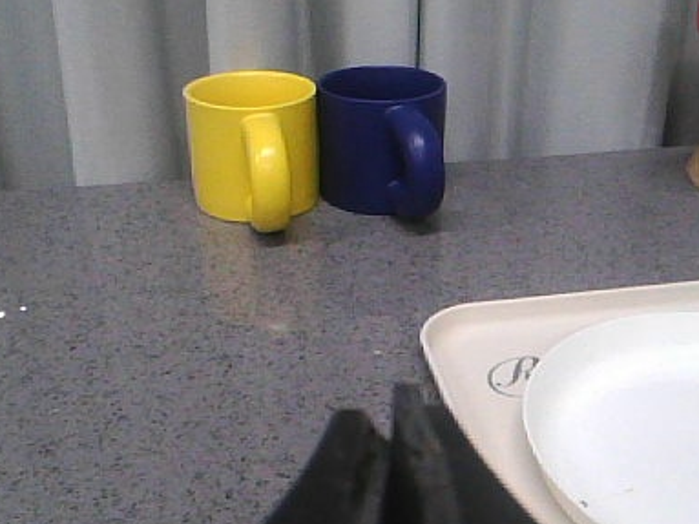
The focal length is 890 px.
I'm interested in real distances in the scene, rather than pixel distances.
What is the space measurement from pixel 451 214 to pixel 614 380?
8.45 inches

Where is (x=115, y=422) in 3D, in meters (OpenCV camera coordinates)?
(-0.106, 0.073, 0.412)

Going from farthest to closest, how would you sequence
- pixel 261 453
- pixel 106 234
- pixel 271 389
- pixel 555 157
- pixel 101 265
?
1. pixel 555 157
2. pixel 106 234
3. pixel 101 265
4. pixel 271 389
5. pixel 261 453

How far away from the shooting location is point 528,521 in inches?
3.30

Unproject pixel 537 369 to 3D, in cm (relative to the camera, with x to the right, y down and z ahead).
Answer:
(8.6, 4.9, 40.8)

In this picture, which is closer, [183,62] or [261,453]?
[261,453]

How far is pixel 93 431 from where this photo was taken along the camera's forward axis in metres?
0.407

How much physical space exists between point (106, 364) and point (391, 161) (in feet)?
0.754

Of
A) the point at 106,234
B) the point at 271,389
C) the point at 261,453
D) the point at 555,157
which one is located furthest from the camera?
the point at 555,157

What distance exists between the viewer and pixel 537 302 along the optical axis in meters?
0.481

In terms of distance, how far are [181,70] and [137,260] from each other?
0.181m

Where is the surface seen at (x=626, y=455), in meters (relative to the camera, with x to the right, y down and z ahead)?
(0.118, 0.082, 0.378)

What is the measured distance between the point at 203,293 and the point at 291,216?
0.282 ft

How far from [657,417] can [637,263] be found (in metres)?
0.158

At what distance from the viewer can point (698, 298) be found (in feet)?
1.600

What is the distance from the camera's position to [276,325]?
486 millimetres

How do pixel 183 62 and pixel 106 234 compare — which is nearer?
pixel 106 234

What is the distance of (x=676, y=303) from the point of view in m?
0.486

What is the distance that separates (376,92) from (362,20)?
0.051 m

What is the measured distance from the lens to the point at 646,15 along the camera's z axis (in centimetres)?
65.7

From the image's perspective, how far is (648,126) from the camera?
70.5 centimetres

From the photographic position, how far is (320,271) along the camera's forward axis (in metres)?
0.541

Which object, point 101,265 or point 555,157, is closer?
point 101,265
